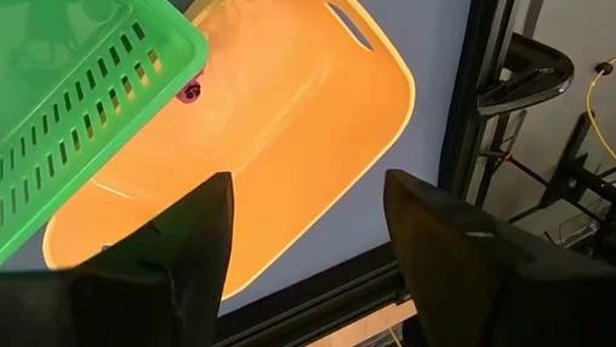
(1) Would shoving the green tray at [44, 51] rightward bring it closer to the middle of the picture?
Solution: Yes
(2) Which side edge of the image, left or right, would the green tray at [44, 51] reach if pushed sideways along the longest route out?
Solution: Right
